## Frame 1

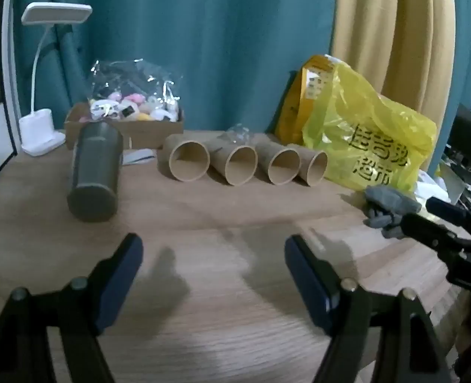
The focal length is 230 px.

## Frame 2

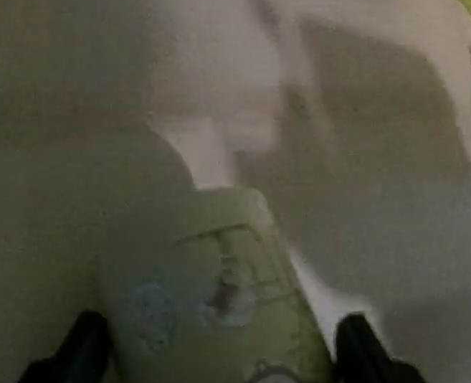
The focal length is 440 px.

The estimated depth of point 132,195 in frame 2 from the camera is 0.160m.
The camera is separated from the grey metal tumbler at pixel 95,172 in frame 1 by 0.243m.
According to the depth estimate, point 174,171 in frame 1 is 0.369m from the camera.
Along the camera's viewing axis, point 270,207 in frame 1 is 0.369m out.
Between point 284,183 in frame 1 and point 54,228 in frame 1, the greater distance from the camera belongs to point 284,183 in frame 1.
